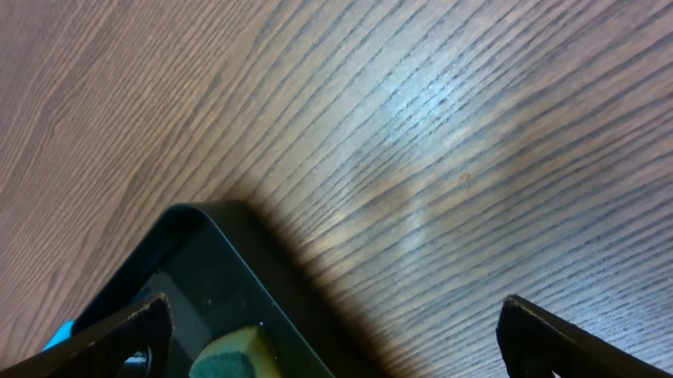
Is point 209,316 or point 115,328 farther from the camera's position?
point 209,316

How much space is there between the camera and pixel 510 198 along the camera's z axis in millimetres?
169

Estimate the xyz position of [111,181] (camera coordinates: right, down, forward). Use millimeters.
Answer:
(-175, -5, 268)

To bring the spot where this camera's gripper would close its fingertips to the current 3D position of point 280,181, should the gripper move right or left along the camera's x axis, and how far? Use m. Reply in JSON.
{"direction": "left", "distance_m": 0.033}

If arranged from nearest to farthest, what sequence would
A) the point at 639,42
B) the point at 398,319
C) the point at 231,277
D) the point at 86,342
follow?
the point at 86,342 < the point at 639,42 < the point at 398,319 < the point at 231,277

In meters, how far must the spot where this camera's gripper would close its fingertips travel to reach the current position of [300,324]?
0.11

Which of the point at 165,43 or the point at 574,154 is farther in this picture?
the point at 165,43

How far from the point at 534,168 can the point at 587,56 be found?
0.172 ft

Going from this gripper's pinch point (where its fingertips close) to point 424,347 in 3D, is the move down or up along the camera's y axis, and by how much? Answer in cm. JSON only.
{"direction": "down", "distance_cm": 5.9}

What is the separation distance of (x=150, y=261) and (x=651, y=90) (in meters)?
0.29

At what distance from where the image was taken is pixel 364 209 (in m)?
0.20

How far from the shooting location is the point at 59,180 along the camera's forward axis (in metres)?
0.29

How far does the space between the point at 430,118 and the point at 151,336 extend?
0.15 m

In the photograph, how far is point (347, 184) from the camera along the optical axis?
198mm

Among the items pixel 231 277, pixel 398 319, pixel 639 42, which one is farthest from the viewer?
pixel 231 277

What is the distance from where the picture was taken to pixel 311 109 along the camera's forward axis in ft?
0.65

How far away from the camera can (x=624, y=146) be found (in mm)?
149

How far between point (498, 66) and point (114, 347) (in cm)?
17.8

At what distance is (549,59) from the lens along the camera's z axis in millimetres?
152

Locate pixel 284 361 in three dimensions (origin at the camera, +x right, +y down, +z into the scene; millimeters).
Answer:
(-34, 120, 234)

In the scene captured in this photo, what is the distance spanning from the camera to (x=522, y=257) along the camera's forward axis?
0.17 metres

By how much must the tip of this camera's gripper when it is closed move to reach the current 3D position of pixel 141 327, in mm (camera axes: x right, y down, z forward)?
(-46, -1, -14)

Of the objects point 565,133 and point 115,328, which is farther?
point 565,133

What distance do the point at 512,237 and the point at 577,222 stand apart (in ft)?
0.10

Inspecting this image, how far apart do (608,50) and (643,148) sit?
0.04 metres

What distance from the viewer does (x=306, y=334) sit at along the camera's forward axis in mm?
188

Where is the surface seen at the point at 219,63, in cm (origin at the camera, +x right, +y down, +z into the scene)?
(-7.2, -7.8, 21.4)
